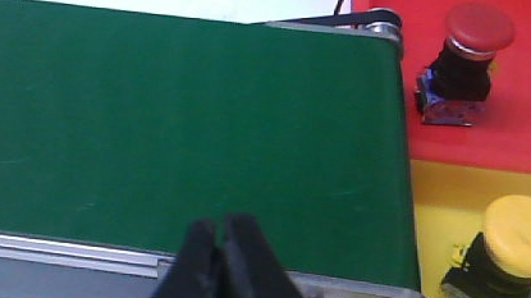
[request] Looking at the gripper camera image, is the red button located at x=480, y=27 narrower than 6 cm?
[A] No
[B] Yes
[reply] [B] Yes
[request] Which way sideways should the red button located at x=480, y=27 move so that it sits halfway across the photo horizontally?
[A] right
[B] left
[reply] [B] left
[request] Image-space vertical direction needed to move the red button located at x=480, y=27 onto the yellow button located at x=529, y=238: up or down?
[A] up
[B] down
[reply] [B] down
[request] Does the yellow button located at x=529, y=238 have to move left or right to be centred horizontally in the picture?
[A] right
[B] left
[reply] [B] left
